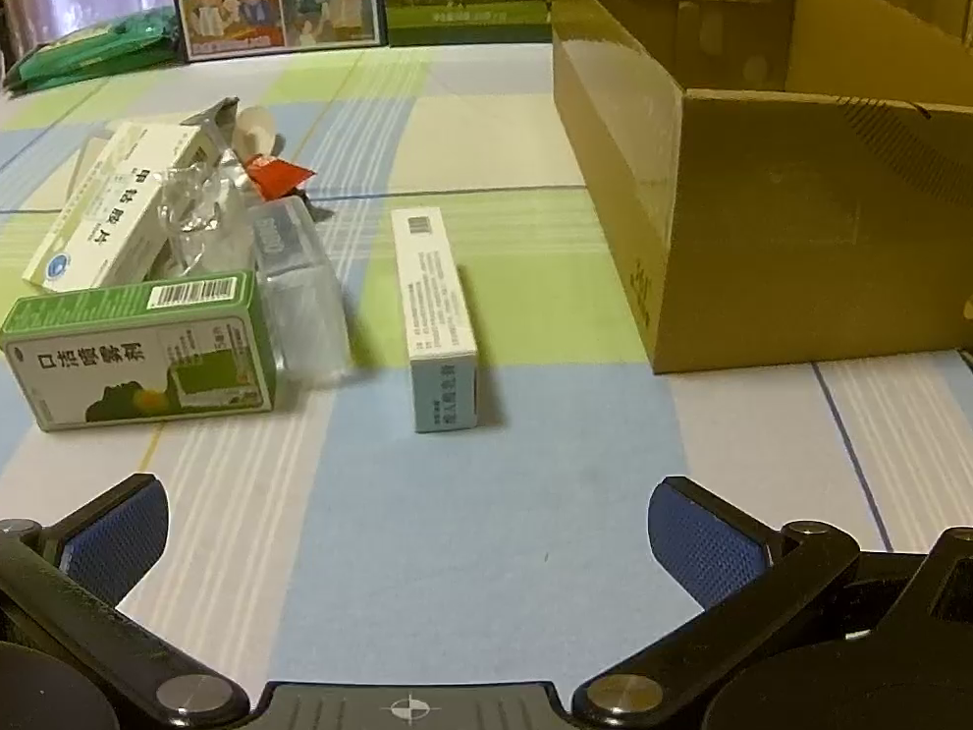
Does the white box near [440, 341] have a width larger than 60 millimetres? Return a boolean.
False
which one is more distant the green box near [145, 351] or the green packet near [145, 40]
The green packet
